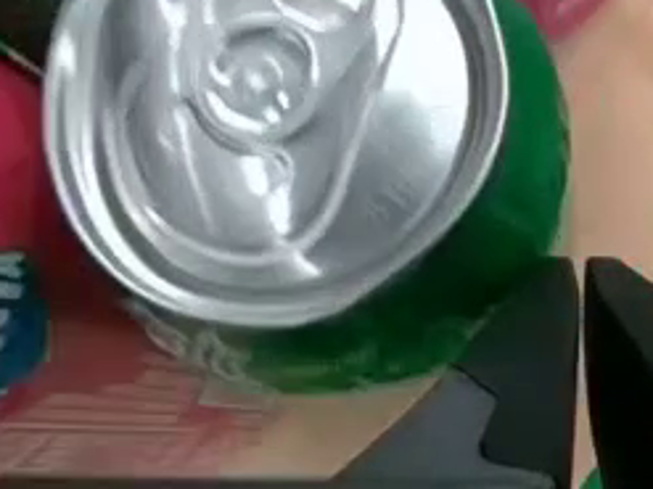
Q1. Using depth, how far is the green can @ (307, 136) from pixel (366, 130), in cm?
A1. 0.7 cm

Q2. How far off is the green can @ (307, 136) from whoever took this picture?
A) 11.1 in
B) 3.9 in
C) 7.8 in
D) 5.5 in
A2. B

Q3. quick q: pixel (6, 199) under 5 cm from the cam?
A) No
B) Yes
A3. A

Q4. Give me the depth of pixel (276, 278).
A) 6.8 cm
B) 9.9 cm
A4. B

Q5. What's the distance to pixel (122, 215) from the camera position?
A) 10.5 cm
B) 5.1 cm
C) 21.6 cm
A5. A

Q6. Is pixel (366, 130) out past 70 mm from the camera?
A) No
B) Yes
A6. B

